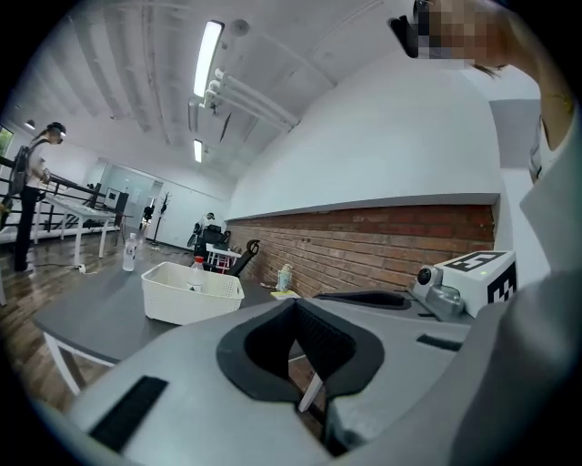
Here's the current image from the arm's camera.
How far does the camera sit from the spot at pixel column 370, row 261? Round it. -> 26 inches
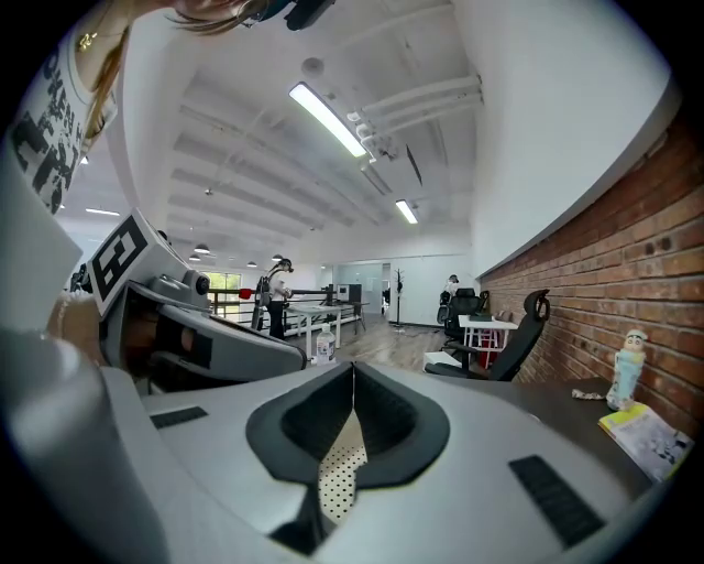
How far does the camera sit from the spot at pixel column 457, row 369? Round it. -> 44 inches
